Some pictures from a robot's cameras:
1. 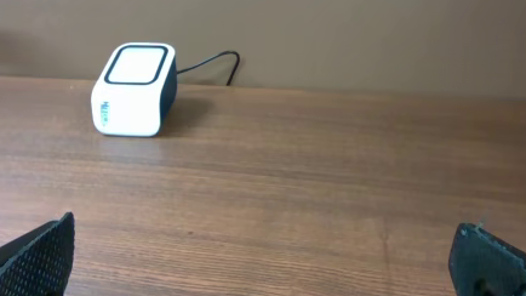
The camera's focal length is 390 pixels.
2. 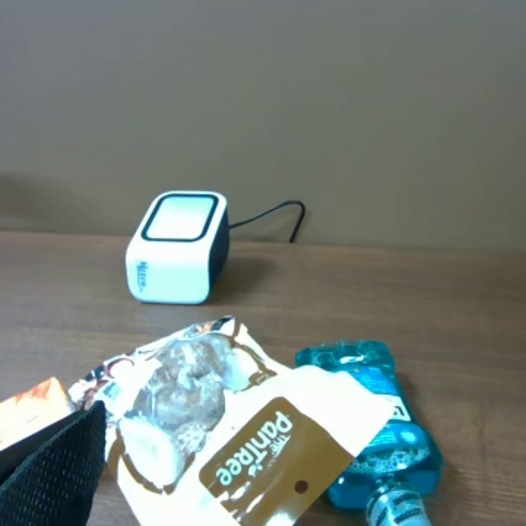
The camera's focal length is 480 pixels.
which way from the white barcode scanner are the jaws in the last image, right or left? right
